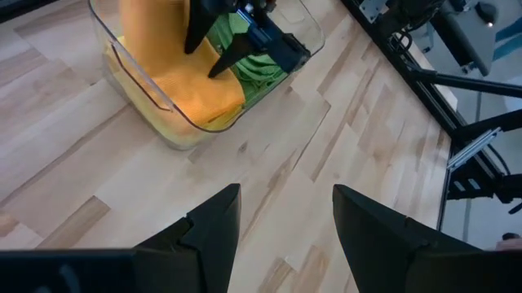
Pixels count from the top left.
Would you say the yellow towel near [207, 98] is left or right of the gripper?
left
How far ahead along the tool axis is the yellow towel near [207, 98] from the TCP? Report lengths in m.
0.204
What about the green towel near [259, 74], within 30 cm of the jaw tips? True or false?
true
